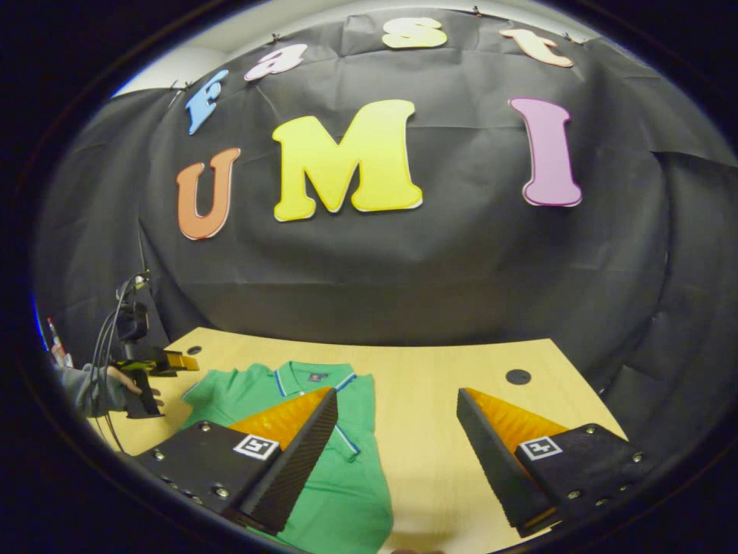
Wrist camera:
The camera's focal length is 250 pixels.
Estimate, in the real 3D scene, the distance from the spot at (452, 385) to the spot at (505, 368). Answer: 125 mm
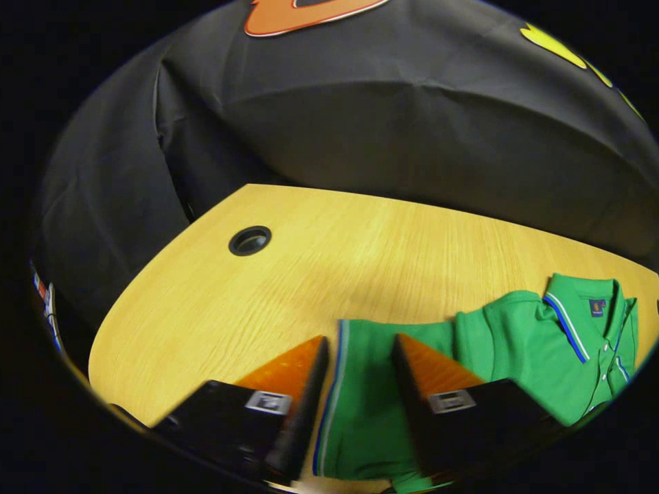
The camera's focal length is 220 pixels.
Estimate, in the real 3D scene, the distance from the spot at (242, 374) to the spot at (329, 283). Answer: 104 mm
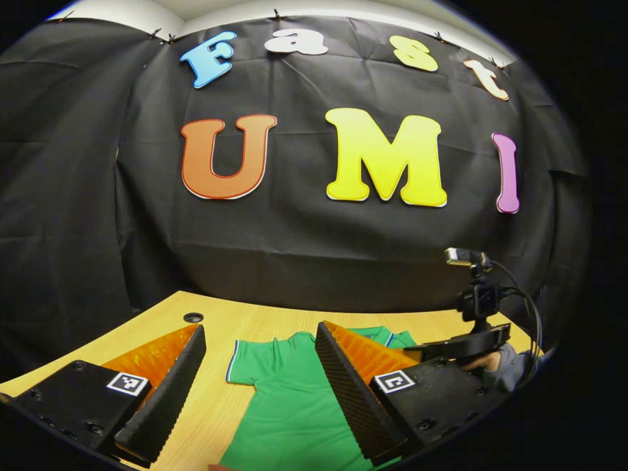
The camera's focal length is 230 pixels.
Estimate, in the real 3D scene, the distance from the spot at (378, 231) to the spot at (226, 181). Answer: 426 mm
